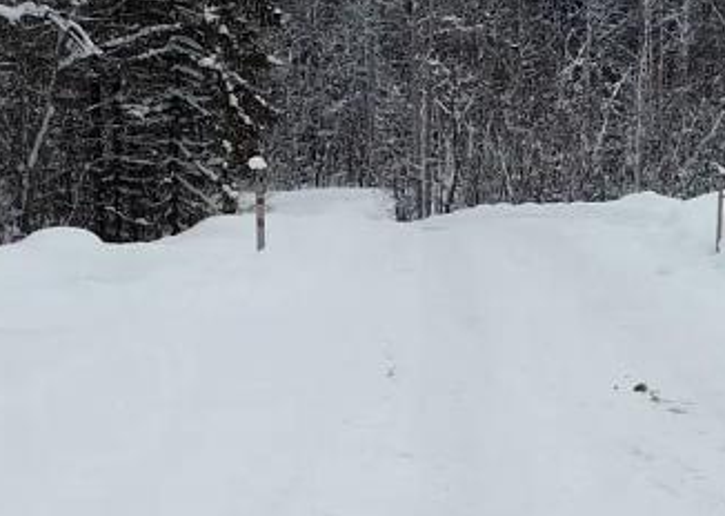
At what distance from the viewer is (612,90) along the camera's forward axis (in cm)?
3544

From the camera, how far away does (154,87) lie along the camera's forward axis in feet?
68.4

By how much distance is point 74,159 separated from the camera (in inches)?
990

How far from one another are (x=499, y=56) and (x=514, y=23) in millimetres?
3234

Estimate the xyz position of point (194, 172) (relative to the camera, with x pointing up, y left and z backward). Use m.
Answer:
(1.92, 3.71, -22.44)

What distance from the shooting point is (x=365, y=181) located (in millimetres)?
49921

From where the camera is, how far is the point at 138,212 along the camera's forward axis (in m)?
21.8

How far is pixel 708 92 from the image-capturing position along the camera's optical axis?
1641 inches

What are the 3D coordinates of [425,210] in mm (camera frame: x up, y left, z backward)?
(1505, -2059, -30824)

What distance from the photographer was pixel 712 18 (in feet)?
141

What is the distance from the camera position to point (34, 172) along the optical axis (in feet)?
78.2

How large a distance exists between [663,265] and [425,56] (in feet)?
55.8

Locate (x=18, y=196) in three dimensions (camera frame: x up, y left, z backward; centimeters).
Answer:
(158, 882, -2631)

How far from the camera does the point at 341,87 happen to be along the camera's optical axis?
50470mm
